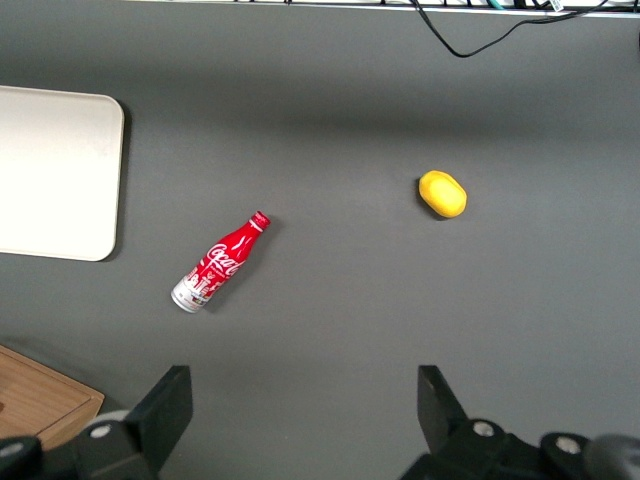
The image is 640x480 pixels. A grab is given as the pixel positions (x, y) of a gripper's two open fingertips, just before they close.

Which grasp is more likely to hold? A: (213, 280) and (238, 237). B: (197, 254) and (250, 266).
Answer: B

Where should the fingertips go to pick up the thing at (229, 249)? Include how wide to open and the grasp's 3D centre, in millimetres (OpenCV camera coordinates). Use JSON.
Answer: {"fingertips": [[206, 245], [240, 277]], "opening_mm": 73, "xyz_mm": [-156, 32, 598]}

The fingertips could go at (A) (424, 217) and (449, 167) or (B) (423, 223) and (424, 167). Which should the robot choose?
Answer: A

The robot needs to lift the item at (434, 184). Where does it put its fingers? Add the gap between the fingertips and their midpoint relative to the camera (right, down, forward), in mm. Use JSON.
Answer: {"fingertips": [[425, 212], [454, 176]], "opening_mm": 73, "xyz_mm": [185, -74, 614]}

